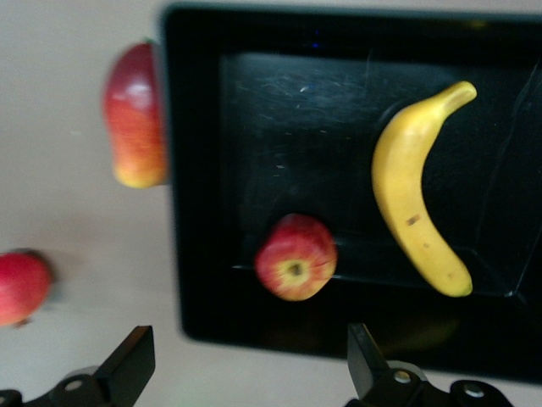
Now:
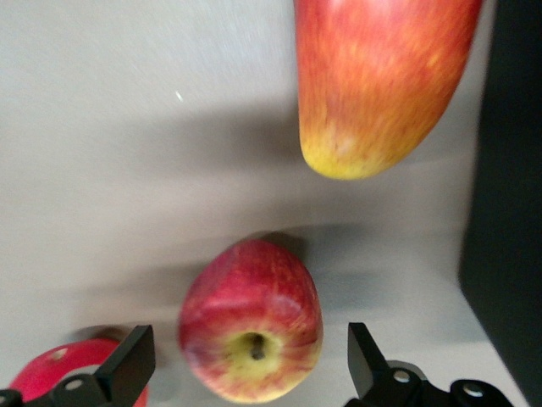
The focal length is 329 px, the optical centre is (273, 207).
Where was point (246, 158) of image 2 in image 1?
[107, 166]
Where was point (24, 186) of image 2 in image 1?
out of view
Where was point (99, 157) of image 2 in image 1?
[35, 153]
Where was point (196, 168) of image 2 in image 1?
[83, 167]
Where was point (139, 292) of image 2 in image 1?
[51, 229]
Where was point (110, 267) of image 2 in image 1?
[37, 212]
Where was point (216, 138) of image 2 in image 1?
[93, 154]
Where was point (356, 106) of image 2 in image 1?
[122, 155]
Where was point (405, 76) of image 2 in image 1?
[134, 148]
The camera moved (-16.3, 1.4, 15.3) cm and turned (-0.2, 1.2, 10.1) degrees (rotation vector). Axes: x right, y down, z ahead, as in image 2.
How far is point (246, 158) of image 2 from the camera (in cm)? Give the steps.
Same point in image 1: (107, 166)
Lens distortion: small
With the camera's turn undone = (107, 166) rotated by (0.2, -1.2, -10.1) degrees = (93, 195)
Parallax in x = 93 - 246 = -153 px
Pixels from centre = 93 - 273 = -180 px
Depth = (focal length * move right - pixels from centre * move ahead) / parallax = (329 * (-16.3) - (-180) * 15.3) / (-153) = (-5362.7 - (-2754)) / (-153) = -2608.7 / (-153) = 17.1 cm
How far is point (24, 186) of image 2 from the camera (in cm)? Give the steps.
Same point in image 1: out of view, so can't triangulate
Estimated depth ≈ 17.8 cm
